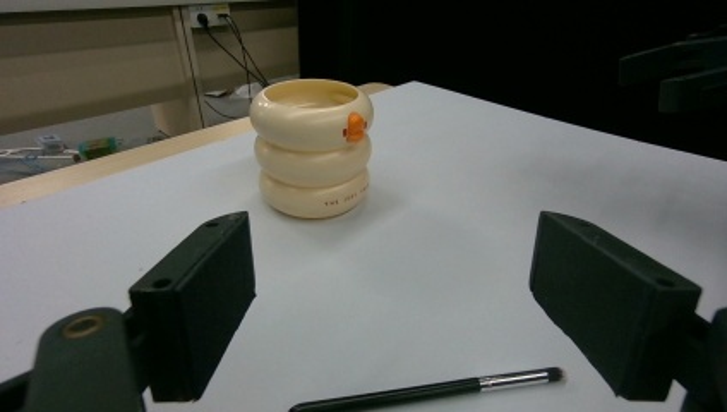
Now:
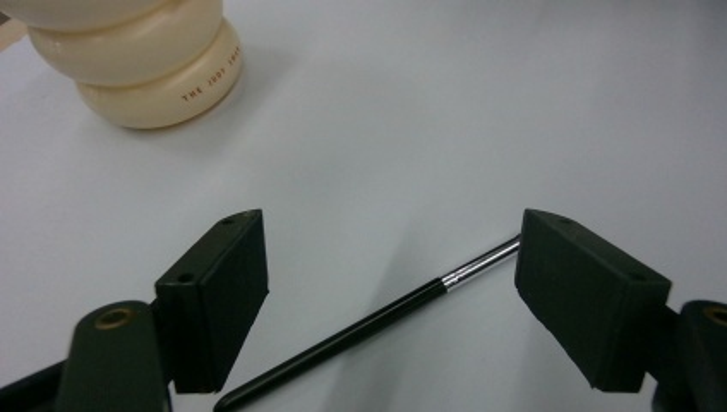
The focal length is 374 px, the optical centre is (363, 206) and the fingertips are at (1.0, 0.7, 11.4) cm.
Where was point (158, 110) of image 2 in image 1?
[303, 206]
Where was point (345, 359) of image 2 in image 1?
out of view
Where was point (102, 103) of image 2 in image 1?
[269, 189]
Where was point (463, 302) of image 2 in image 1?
[494, 404]
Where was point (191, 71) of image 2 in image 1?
[334, 189]
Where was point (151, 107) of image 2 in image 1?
[301, 202]
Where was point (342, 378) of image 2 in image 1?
out of view
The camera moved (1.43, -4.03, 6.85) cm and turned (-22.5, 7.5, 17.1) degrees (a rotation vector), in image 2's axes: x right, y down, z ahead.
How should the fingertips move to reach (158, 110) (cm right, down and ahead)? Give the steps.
In image 1: (303, 206)
Lens distortion: small
Without the rotation = (303, 206) rotated by (22.5, -7.5, -17.1) degrees = (225, 79)
Disparity in x = 225 − 158 = 67 px
Pixels from centre = 225 − 363 = -138 px
Depth = (focal length × move right − pixels from centre × move ahead) / disparity = (374 × 1.43 − (-138) × 6.85) / 67 = (534.82 − (-945.3)) / 67 = 1480.12 / 67 = 22.1 cm
Right of the camera ≈ -12.3 cm
Down from the camera ≈ -5.7 cm
From the fingertips = (right, down, depth) − fingertips = (-12.3, -5.7, 22.1) − (1.0, 0.7, 11.4) = (-13.3, -6.4, 10.7) cm
Between the fingers? no
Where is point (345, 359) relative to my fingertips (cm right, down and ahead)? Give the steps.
In image 1: out of view, so can't triangulate
Estimated depth ≈ 14.9 cm
Right of the camera = (x − centre x) × depth / focal length = (345 − 363) × 14.9 / 374 = -0.7 cm
Down from the camera = (y − centre y) × depth / focal length = (359 − 206) × 14.9 / 374 = 6.1 cm
From the fingertips = (right, down, depth) − fingertips = (-0.7, 6.1, 14.9) − (1.0, 0.7, 11.4) = (-1.7, 5.4, 3.5) cm
Between the fingers? no
